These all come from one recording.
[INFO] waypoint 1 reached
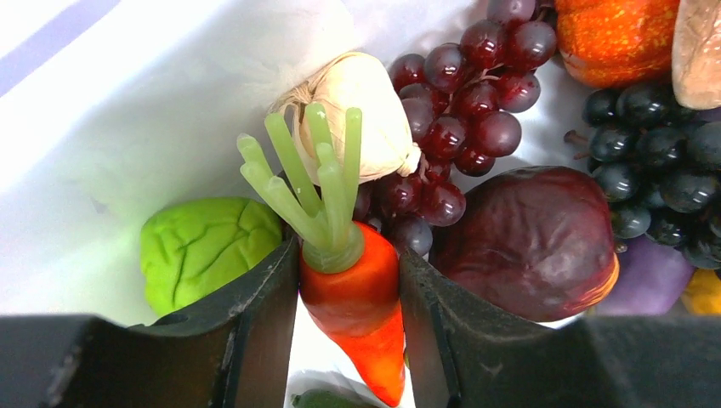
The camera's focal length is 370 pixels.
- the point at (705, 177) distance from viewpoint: 13.9 centimetres
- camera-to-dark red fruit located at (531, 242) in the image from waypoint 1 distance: 15.0 centimetres
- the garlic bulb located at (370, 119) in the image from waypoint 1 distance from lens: 13.1 centimetres
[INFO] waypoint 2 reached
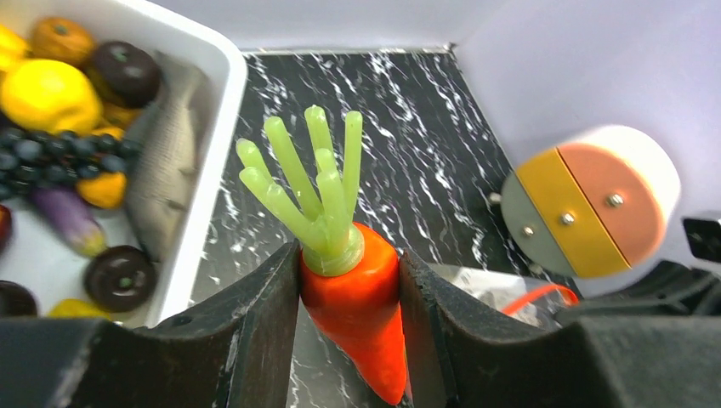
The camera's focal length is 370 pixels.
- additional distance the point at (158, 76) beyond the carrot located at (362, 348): 21.1 centimetres
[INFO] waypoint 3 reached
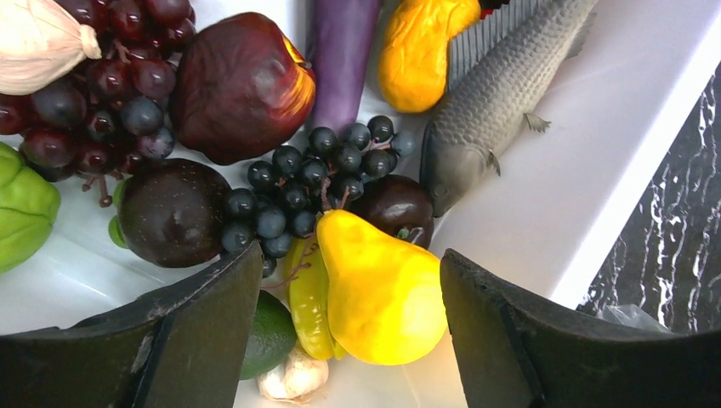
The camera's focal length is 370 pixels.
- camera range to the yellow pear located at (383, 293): 18.3 centimetres
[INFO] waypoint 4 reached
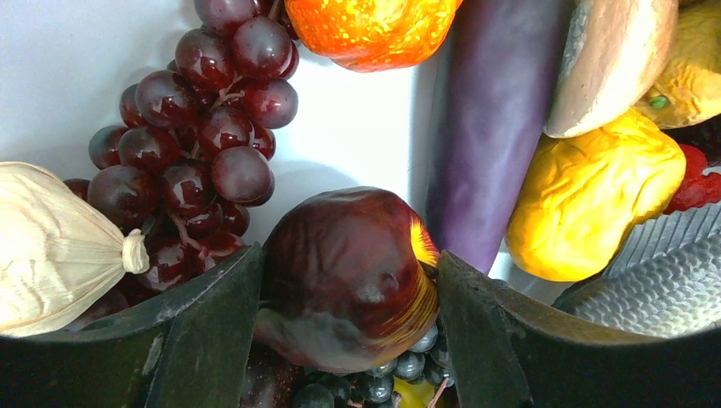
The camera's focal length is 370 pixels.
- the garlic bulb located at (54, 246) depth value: 10.0 centimetres
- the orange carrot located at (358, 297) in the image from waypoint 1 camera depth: 12.8 centimetres
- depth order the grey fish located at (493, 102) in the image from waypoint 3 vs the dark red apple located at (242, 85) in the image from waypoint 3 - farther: the grey fish
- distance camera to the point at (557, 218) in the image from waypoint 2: 61.7 centimetres
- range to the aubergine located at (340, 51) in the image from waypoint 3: 23.1 centimetres
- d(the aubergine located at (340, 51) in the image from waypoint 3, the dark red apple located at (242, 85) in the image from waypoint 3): 7.5 centimetres
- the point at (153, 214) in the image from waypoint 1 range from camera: 15.2 centimetres
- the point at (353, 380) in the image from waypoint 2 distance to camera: 46.3 centimetres
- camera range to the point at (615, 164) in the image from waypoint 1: 16.4 centimetres
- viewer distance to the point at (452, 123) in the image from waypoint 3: 23.9 centimetres
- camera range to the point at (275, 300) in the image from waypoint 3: 24.2 centimetres
